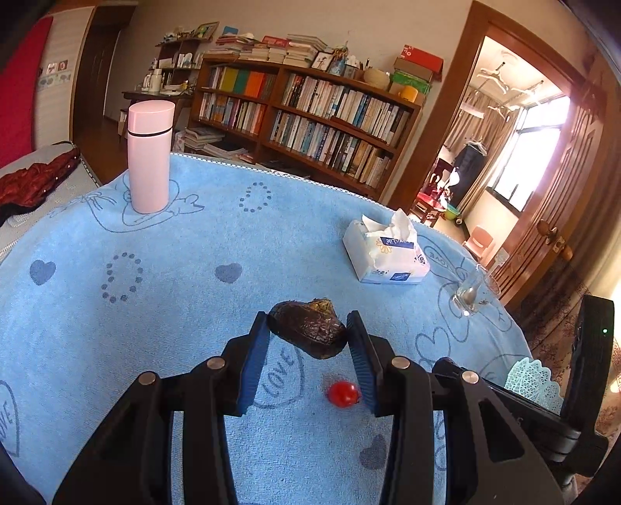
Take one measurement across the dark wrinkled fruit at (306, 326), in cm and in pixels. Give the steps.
Real size ≈ 2.5 cm
Opposite edges: (305, 302), (309, 354)
Size in the image = √((309 − 305)² + (354 − 302)²) = 52 px
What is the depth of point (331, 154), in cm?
126.2
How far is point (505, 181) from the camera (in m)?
2.798
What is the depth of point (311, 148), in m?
1.299
